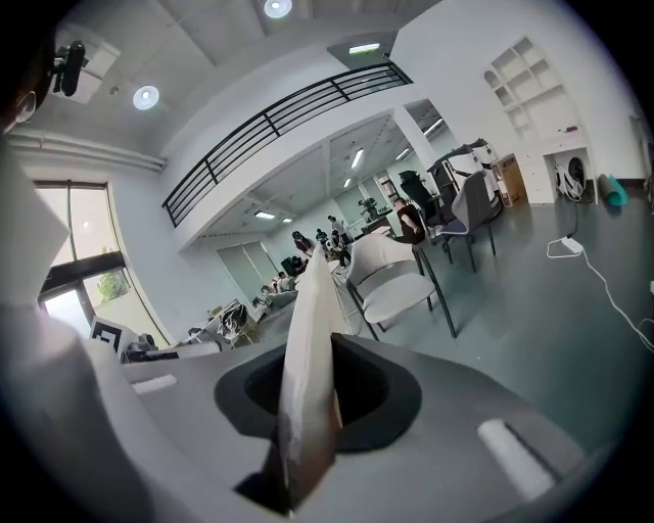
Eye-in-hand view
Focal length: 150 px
> Is the chair at pixel (393,282) less than 2.4 m out from the lens?
Yes
> Is the spot at (308,130) less than 1 m out from the lens?
No
> Is the spot at (241,221) less than 8 m out from the lens?
Yes
> Is the spot at (359,264) less than 2.6 m out from the lens?
Yes
> Is the spot at (191,252) less than 5 m out from the lens?
Yes
